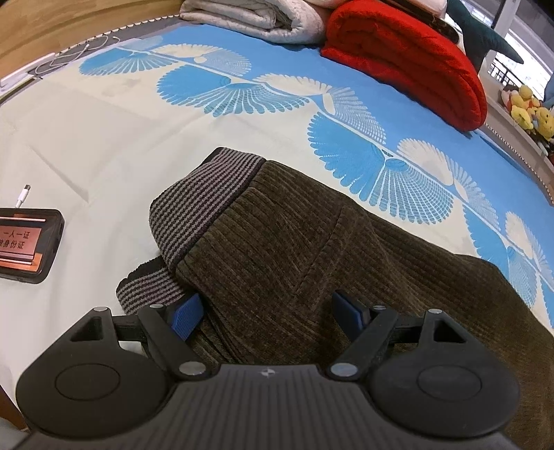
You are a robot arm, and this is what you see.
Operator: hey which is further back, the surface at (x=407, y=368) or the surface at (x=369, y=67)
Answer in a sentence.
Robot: The surface at (x=369, y=67) is farther.
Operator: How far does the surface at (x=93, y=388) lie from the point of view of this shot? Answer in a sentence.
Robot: Its depth is about 4.3 cm.
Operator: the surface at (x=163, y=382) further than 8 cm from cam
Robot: No.
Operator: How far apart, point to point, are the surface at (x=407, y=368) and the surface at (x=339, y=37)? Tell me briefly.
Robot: approx 81.0 cm
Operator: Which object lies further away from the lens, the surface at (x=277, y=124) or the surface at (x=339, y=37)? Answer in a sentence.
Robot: The surface at (x=339, y=37) is the more distant one.
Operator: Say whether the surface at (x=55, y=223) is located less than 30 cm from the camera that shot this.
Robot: Yes.
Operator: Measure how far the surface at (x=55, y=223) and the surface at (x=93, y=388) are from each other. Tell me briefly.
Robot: Approximately 21.0 cm.
